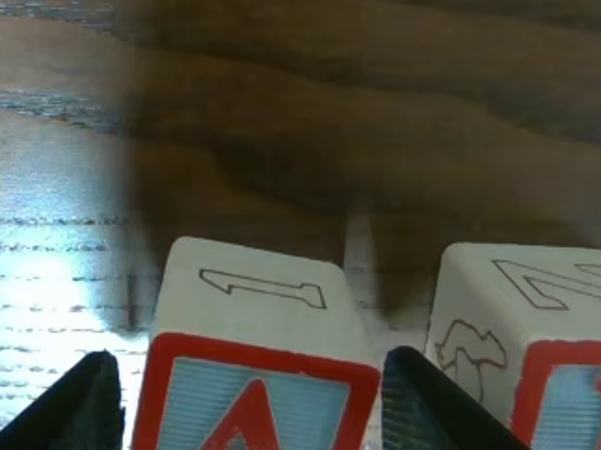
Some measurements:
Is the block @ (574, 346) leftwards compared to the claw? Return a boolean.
False
